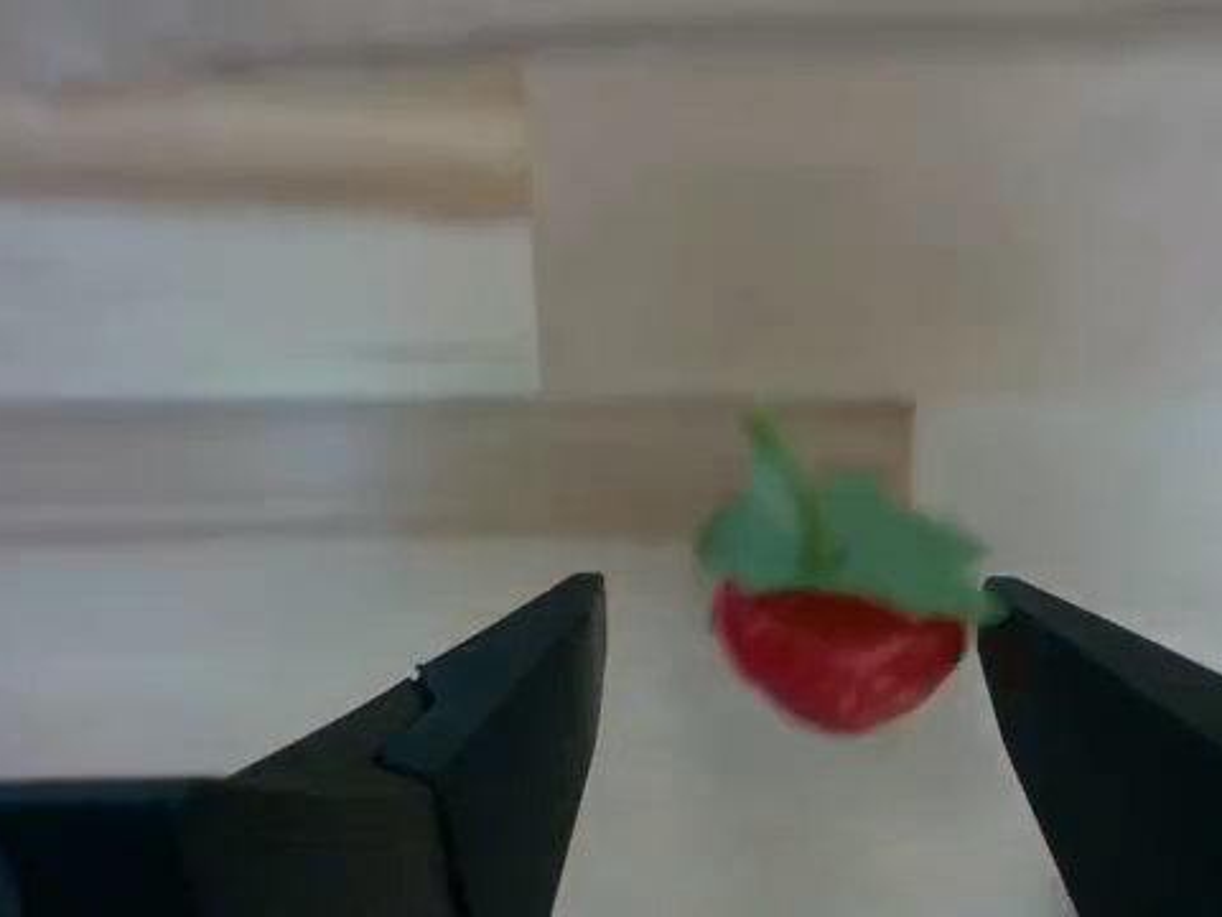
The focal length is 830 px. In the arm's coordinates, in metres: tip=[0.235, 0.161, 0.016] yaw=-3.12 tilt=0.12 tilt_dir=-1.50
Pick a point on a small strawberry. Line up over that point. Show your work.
Small strawberry: pixel (841, 625)
Spot straight below the gripper: (789, 576)
Gap right in the picture ≈ 0.007 m
Gap up in the picture ≈ -0.005 m
Picture right, in the arm's axes = (cos(yaw), sin(yaw)) = (cos(-3.12), sin(-3.12)) = (-1.000, -0.022)
Picture up, in the arm's axes = (-sin(yaw), cos(yaw)) = (0.022, -1.000)
Move = gap right · picture right + gap up · picture up = 0.007 · (-1.000, -0.022) + (-0.005) · (0.022, -1.000) = (-0.007, 0.005) m
New position = tip + move = (0.235, 0.161) + (-0.007, 0.005) = (0.228, 0.166) m
Length of the move = √((-0.007)² + 0.005²) = 0.009 m
Lined up already (within 0.02 m)? 0.009 < 0.02, so yes
